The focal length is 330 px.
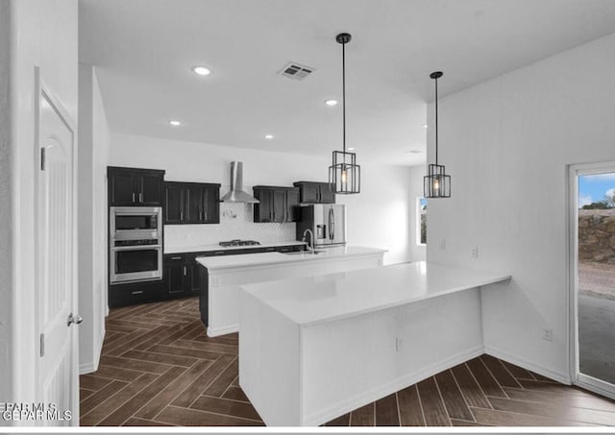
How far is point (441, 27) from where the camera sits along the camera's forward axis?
7.96ft

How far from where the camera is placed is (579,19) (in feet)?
7.68

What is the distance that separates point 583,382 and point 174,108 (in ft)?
16.5

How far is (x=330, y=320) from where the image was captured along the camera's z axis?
2.02 m

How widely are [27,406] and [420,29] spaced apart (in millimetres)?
3037

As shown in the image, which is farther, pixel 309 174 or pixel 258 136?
pixel 309 174

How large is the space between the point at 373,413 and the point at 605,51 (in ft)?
10.7

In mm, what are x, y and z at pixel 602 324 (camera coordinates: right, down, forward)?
(2439, 883, 2742)

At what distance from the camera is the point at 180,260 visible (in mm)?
5359

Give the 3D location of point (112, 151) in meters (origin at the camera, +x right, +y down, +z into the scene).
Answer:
(-3.15, -1.07, 5.37)

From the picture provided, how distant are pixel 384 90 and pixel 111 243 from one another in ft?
13.7

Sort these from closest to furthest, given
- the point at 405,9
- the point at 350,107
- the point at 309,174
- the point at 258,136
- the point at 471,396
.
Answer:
the point at 405,9 → the point at 471,396 → the point at 350,107 → the point at 258,136 → the point at 309,174

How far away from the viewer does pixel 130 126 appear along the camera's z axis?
16.2 ft

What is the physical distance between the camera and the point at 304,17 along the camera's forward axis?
2311mm

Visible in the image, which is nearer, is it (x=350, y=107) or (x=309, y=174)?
(x=350, y=107)

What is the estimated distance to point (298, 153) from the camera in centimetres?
716

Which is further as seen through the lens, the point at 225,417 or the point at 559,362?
the point at 559,362

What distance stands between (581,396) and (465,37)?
2.97 metres

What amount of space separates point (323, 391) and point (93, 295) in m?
2.16

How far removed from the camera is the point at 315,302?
2297 millimetres

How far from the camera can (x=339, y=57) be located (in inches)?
112

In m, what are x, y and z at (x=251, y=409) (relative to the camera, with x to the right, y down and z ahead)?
(-0.42, 1.43, 2.46)

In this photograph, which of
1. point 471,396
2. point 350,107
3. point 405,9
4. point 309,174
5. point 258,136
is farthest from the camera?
point 309,174
